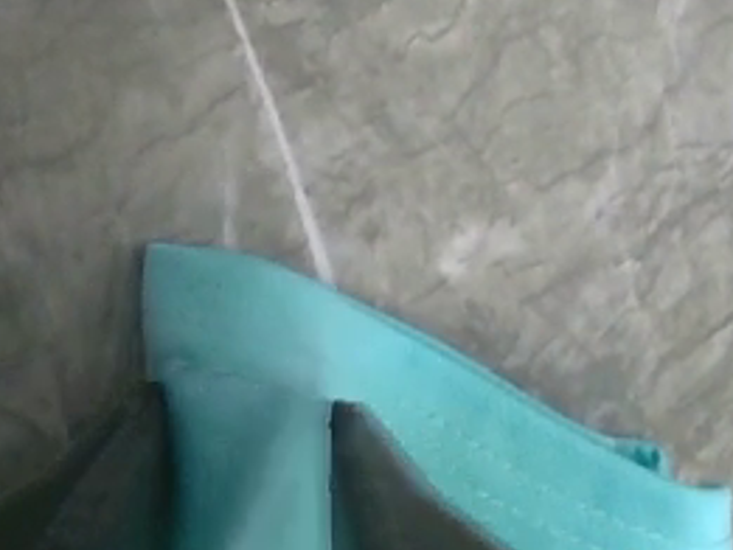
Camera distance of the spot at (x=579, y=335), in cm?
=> 21
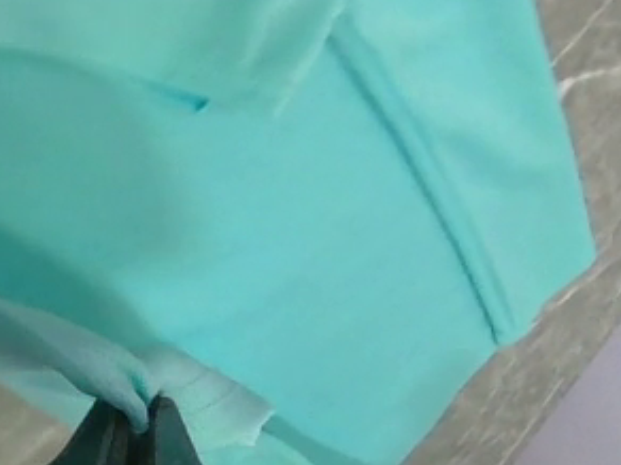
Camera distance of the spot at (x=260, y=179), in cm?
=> 36
